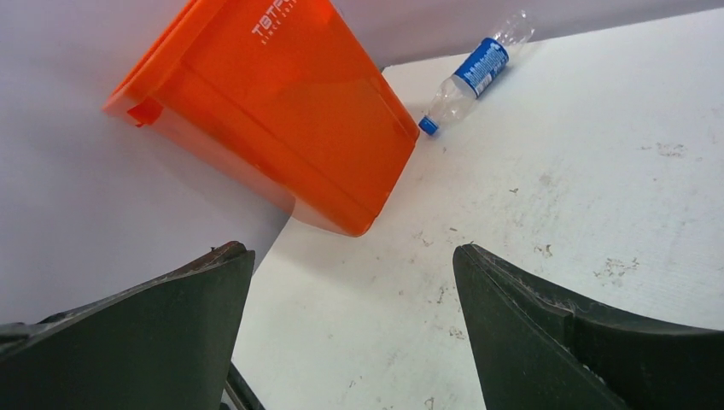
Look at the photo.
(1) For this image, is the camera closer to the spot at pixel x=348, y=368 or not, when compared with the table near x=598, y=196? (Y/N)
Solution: N.
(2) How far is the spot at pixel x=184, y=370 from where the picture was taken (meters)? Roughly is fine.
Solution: 0.09 m.
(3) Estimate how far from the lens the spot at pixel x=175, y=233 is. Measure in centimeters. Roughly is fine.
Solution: 69 cm.
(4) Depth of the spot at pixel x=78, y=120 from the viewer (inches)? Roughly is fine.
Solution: 22 in.
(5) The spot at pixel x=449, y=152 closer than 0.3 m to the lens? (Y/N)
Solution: N.
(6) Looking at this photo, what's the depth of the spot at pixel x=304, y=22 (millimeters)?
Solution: 472 mm.
